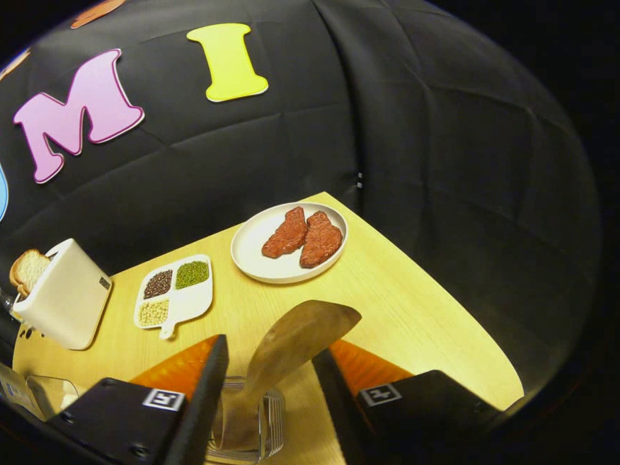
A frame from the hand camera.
camera to pixel (x=121, y=127) distance pls
=> I'd say 33 cm.
Need the farther of pixel (x=95, y=117) and pixel (x=373, y=218) from the camera.
=> It would be pixel (x=373, y=218).
What's the distance to pixel (x=366, y=204) from the camera position?
=> 86 cm or so.
Taking depth into account, what's the distance between pixel (x=342, y=358) and pixel (x=284, y=289)?
=> Straight line: 22 cm.
Pixel (x=366, y=204) to pixel (x=121, y=127), how far?
=> My estimate is 85 cm.
Measure how much further back pixel (x=376, y=200) is relative to pixel (x=284, y=289).
=> It's 50 cm deeper.
